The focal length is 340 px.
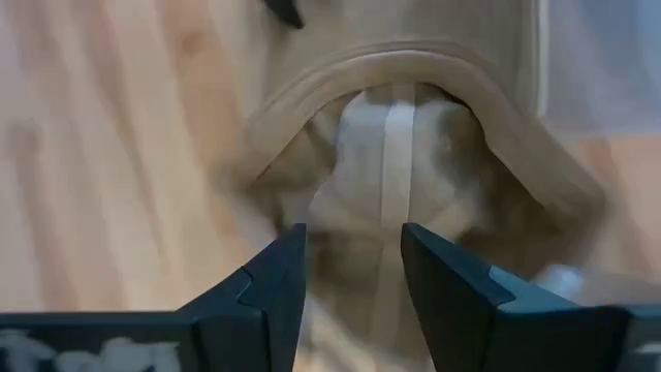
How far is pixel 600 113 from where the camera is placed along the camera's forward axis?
191 millimetres

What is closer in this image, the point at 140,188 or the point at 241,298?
the point at 241,298

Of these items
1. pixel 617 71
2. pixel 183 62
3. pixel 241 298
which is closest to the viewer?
pixel 241 298

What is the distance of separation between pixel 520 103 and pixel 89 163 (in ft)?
1.02

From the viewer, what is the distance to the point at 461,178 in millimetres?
193

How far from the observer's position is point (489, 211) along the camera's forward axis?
0.20 meters

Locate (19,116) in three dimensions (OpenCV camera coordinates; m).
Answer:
(-0.262, -0.059, 0.280)

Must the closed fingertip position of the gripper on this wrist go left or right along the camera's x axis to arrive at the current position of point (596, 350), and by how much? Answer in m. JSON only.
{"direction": "right", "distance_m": 0.022}

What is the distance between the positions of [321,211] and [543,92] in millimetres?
146

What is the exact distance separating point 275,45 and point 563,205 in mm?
208

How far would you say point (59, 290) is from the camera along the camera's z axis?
10.76 inches

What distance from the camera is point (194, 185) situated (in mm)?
249

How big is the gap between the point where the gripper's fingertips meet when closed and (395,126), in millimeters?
99

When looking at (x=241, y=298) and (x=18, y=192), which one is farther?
(x=18, y=192)

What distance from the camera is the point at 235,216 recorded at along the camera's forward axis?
0.24 meters

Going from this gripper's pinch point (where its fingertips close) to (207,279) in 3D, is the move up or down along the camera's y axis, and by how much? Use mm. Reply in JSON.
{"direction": "down", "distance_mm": 50}

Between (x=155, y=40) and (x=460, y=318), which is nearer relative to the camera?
(x=460, y=318)

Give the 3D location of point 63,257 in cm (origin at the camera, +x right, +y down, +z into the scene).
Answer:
(-21.9, 5.8, 27.3)

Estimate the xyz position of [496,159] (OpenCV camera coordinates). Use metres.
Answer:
(0.099, -0.016, 0.201)

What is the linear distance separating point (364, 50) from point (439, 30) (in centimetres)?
4.7

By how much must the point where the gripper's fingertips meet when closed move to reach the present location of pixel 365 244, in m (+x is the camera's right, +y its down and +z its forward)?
(0.009, 0.015, 0.089)

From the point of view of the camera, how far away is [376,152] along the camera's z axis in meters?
0.19

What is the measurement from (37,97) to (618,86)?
1.362 feet

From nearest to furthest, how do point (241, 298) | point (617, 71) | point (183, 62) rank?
1. point (241, 298)
2. point (617, 71)
3. point (183, 62)

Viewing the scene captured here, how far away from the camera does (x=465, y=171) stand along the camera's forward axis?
195 millimetres

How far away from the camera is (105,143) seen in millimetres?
264

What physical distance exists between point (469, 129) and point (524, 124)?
0.03m
